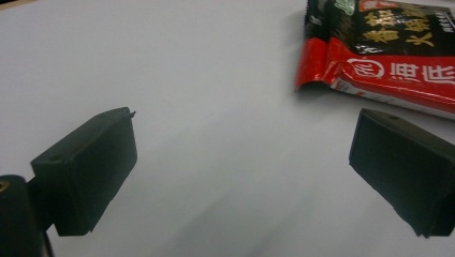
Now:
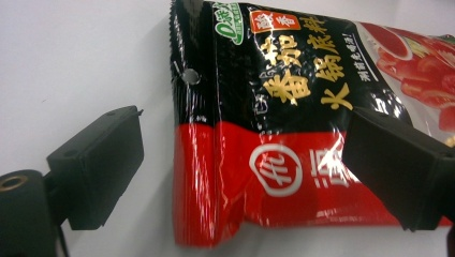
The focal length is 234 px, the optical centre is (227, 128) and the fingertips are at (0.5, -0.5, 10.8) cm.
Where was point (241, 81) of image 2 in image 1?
[347, 30]
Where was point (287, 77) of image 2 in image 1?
[381, 31]
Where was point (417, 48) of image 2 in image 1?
out of view
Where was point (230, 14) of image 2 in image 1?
[345, 0]
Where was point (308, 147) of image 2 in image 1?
[391, 62]
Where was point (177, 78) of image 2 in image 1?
[308, 22]
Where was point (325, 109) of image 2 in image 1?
[409, 45]
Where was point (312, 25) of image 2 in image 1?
[409, 6]
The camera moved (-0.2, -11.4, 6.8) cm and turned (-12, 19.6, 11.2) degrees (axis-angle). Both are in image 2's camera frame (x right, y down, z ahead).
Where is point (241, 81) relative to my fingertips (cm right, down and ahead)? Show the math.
Same point in image 1: (347, 30)
Lens distortion: small
With the camera's turn undone = (347, 30) rotated by (12, -19.6, -11.2) degrees = (241, -36)
Shift in y = -36 − 81 = -117 px
Pixels from centre = -36 − 128 = -164 px
Depth = (focal length × move down − pixels from centre × move ahead) / shift = (234 × (-11.4) − (-164) × 6.8) / (-117) = (-2667.6 − (-1115.2)) / (-117) = -1552.4 / (-117) = 13.3 cm
Right of the camera = (x − centre x) × depth / focal length = (241 − 227) × 13.3 / 234 = 0.8 cm
Down from the camera = (y − centre y) × depth / focal length = (81 − 128) × 13.3 / 234 = -2.7 cm
Offset = (right, down, depth) − fingertips = (0.8, -2.7, 13.3) − (0.5, -0.5, 10.8) = (0.3, -2.2, 2.5) cm
Between the fingers? no
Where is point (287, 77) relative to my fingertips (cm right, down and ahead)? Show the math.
Same point in image 1: (381, 31)
Lens distortion: small
With the camera's turn undone = (381, 31) rotated by (12, -19.6, -11.2) degrees = (271, -35)
Shift in y = -35 − 77 = -112 px
Pixels from centre = -35 − 128 = -163 px
Depth = (focal length × move down − pixels from centre × move ahead) / shift = (234 × (-11.4) − (-163) × 6.8) / (-112) = (-2667.6 − (-1108.4)) / (-112) = -1559.2 / (-112) = 13.9 cm
Right of the camera = (x − centre x) × depth / focal length = (287 − 227) × 13.9 / 234 = 3.6 cm
Down from the camera = (y − centre y) × depth / focal length = (77 − 128) × 13.9 / 234 = -3.0 cm
Offset = (right, down, depth) − fingertips = (3.6, -3.0, 13.9) − (0.5, -0.5, 10.8) = (3.1, -2.5, 3.1) cm
Between the fingers? no
